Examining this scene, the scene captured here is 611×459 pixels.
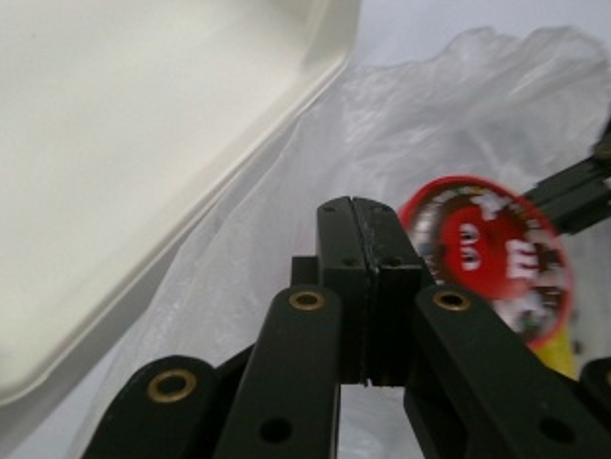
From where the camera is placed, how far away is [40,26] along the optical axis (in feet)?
0.776

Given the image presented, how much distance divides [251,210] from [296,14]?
0.145 m

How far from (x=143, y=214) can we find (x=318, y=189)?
0.088 m

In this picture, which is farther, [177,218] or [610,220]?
[610,220]

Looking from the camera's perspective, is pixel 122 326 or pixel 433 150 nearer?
pixel 122 326

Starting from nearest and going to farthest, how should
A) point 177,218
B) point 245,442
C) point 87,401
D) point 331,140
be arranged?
1. point 245,442
2. point 87,401
3. point 177,218
4. point 331,140

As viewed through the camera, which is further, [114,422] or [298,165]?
[298,165]

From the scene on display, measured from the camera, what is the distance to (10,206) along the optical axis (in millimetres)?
189

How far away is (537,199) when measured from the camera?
198 millimetres

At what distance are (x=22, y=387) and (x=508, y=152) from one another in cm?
27.6

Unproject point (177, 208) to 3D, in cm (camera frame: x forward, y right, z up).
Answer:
(20.6, -6.2, 1.0)

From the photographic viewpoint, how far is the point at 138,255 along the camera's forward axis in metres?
0.190

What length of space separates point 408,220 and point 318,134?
0.378 ft

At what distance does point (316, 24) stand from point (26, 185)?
0.589ft

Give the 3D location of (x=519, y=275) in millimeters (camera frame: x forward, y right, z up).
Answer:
(139, 71, -15)

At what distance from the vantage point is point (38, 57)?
22.7 cm

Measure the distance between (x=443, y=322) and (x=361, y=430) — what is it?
13.0cm

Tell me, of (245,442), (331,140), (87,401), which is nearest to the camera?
(245,442)

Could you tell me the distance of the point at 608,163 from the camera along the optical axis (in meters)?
0.189

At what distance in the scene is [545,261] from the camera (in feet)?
0.473

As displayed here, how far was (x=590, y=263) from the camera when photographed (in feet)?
0.804

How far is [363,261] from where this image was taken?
0.084 m

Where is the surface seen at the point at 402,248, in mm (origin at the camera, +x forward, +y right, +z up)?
(88, 20, -4)
